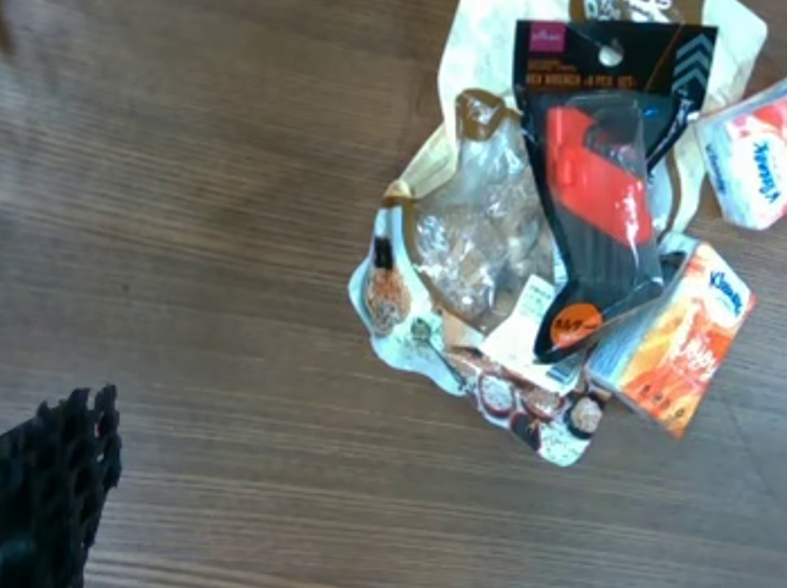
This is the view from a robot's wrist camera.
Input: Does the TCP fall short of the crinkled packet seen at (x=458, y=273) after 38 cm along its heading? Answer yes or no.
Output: no
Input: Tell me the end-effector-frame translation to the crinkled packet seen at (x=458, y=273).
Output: left by 0.2 cm / down by 8.6 cm / forward by 17.6 cm
